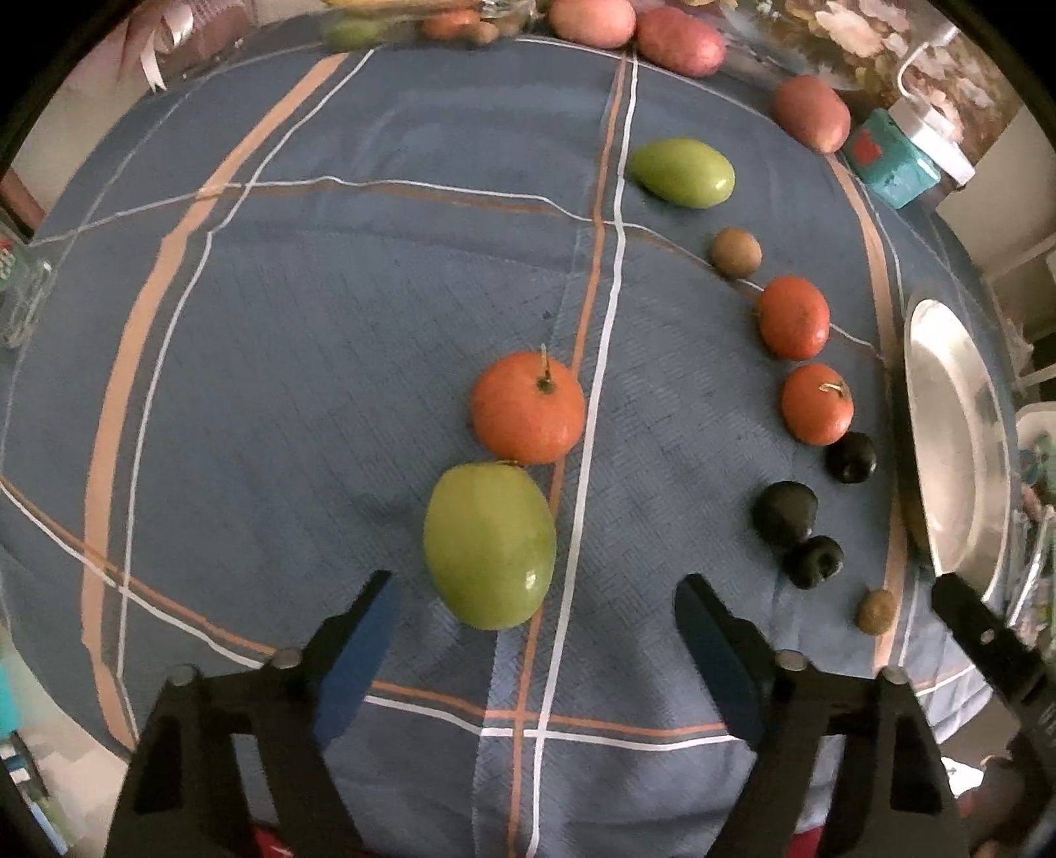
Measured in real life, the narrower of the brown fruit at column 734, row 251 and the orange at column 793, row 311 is the brown fruit.
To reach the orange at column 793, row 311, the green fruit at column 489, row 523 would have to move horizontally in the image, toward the right.
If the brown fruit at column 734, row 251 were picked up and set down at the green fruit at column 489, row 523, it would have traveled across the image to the left.
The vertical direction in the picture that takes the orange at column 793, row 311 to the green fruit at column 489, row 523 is down.
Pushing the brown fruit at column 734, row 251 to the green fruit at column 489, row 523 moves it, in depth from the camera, closer
